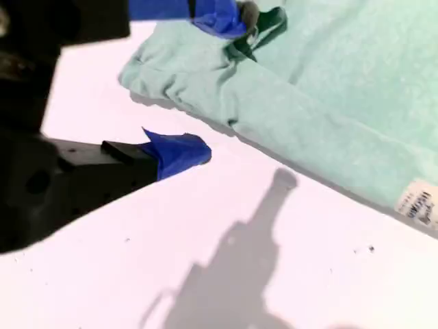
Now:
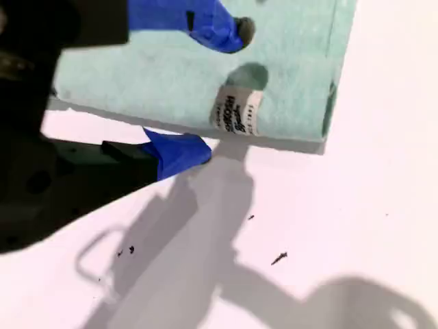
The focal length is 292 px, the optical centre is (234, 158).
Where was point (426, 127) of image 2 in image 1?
out of view
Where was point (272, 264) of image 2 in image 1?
out of view
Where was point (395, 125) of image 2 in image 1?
out of view
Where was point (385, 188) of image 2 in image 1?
out of view
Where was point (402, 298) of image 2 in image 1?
out of view
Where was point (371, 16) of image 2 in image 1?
out of view
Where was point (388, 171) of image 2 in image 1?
out of view
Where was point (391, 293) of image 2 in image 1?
out of view
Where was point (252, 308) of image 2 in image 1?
out of view
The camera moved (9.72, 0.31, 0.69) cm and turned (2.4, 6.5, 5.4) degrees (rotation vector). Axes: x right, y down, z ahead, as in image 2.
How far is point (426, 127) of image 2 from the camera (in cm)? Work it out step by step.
In image 1: out of view, so can't triangulate
Estimated depth ≈ 10.0 cm
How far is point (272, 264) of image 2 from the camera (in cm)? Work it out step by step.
In image 1: out of view, so can't triangulate
Estimated depth ≈ 11.2 cm
